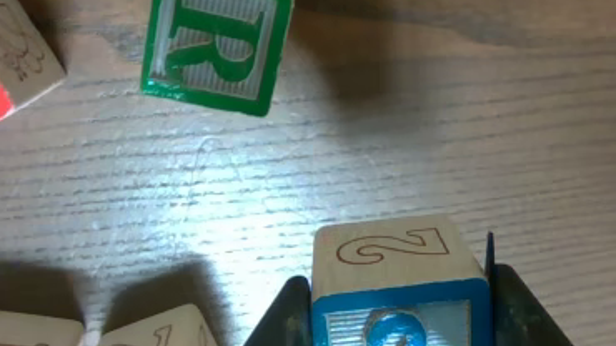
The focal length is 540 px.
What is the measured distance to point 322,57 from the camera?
147mm

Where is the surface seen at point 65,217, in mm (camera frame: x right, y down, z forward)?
(-65, 11, 160)

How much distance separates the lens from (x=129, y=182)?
158 millimetres

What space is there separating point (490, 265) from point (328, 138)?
71mm

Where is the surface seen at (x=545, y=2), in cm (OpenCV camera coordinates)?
(6.8, -4.9, 14.4)

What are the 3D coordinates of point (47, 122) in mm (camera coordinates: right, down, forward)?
(-66, -14, 150)

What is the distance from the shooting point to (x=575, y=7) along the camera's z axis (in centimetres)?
14.5

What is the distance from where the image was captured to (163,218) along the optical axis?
0.163m

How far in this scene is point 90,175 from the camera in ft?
0.512

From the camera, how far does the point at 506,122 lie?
157 millimetres

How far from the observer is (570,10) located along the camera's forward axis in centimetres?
14.5

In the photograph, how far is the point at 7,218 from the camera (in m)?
0.159

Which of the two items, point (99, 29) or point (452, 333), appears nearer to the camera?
point (452, 333)

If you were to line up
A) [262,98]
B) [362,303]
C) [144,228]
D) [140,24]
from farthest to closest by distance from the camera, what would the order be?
[144,228], [140,24], [262,98], [362,303]

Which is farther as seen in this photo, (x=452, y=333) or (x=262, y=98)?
(x=262, y=98)

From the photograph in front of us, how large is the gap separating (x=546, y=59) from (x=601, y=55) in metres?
0.018

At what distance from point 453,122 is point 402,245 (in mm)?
66

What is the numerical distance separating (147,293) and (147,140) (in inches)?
1.89

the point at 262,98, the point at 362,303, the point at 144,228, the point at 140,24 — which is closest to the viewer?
the point at 362,303

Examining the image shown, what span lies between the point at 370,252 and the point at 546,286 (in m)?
0.110

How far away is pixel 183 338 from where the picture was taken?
15.9cm

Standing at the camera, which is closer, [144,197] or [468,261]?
[468,261]

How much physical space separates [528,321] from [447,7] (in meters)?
0.098
